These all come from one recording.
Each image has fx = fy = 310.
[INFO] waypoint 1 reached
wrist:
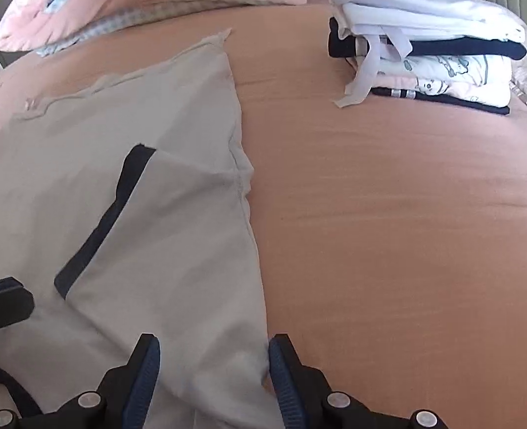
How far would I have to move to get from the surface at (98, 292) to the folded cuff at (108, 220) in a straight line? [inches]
1.8
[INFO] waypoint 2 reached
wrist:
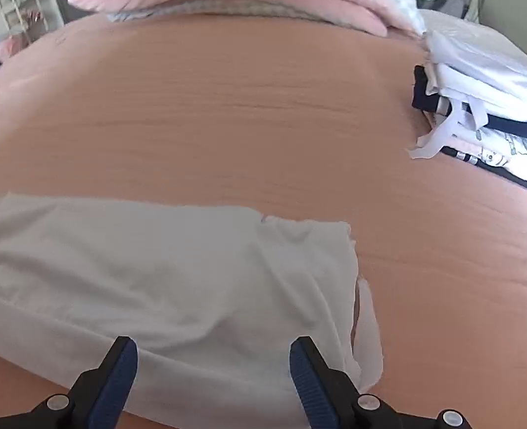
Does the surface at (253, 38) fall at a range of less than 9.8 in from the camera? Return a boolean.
False
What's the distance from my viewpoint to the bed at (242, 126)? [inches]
11.9
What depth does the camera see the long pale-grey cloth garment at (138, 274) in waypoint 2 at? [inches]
6.0
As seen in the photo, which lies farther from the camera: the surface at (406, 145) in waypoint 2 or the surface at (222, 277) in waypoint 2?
surface at (406, 145) in waypoint 2
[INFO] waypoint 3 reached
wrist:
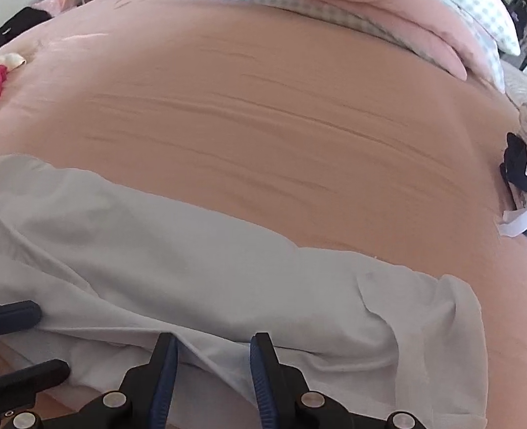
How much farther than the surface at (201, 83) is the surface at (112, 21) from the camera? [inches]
9.5
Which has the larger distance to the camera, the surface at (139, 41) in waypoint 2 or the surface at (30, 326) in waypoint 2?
surface at (139, 41) in waypoint 2
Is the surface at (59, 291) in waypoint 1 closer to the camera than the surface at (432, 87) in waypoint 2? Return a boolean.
True
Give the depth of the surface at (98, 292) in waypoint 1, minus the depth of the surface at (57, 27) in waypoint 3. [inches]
-18.5
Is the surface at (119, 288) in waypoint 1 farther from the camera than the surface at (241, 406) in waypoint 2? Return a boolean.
True
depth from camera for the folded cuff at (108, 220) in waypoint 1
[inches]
6.5
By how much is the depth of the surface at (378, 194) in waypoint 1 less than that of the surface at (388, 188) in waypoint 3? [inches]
2.3
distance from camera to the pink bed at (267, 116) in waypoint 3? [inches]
11.7
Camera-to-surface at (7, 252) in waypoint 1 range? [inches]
6.5
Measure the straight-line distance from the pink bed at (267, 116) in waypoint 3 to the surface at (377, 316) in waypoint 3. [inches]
8.8
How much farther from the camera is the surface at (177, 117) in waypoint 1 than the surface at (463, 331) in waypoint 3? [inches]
4.0
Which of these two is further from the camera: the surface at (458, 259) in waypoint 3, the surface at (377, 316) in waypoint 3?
surface at (458, 259) in waypoint 3
